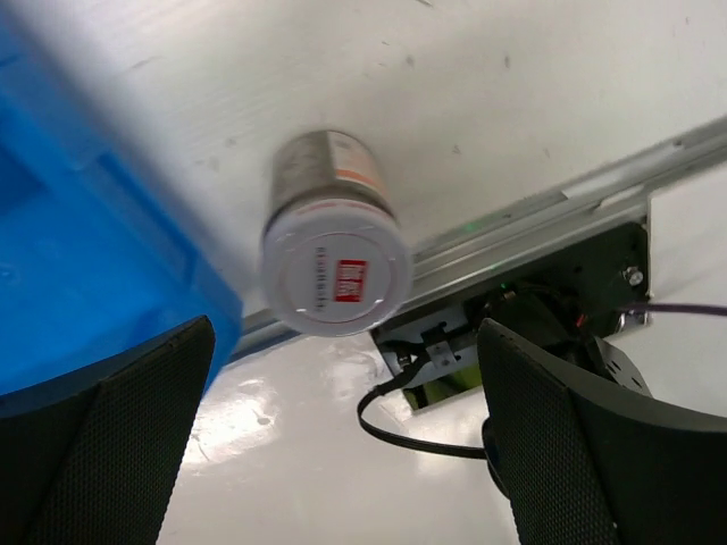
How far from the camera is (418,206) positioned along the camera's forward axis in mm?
268

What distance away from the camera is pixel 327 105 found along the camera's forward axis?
0.226 m

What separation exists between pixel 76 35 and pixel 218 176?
0.276 ft

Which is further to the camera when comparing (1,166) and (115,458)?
(1,166)

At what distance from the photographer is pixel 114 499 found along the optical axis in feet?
0.297

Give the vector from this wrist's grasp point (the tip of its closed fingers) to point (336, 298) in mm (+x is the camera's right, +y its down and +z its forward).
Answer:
(-4, -9, 29)

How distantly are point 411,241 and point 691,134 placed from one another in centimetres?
18.0

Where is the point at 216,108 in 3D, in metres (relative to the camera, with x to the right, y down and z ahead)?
(-0.073, -0.085, 0.219)

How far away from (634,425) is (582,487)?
2.1 cm

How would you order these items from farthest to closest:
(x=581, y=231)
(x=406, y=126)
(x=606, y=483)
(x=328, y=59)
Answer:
(x=581, y=231) → (x=406, y=126) → (x=328, y=59) → (x=606, y=483)

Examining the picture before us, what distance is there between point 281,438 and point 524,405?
0.311 m

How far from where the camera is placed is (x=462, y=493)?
48.0 cm

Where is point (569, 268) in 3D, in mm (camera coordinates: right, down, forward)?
(143, -7, 308)

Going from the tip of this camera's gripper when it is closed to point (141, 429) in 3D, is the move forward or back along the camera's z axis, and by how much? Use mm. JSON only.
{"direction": "back", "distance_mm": 48}

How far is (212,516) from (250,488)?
6.1cm

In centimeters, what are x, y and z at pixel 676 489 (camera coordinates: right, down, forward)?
(4.0, 2.7, 5.7)

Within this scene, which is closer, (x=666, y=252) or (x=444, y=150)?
(x=444, y=150)

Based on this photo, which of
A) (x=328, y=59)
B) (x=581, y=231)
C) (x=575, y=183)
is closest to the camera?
(x=328, y=59)

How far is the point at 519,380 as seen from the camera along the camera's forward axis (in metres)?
0.109

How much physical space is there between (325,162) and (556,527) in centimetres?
15.2

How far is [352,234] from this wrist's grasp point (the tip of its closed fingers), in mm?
35

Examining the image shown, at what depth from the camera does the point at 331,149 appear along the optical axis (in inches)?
8.15

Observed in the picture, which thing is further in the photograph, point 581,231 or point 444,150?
point 581,231

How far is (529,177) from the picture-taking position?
268 millimetres

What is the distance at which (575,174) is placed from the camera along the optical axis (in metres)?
0.271

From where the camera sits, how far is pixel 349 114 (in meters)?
0.230

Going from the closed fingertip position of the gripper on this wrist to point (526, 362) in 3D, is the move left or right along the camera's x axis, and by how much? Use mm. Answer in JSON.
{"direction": "right", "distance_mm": 45}
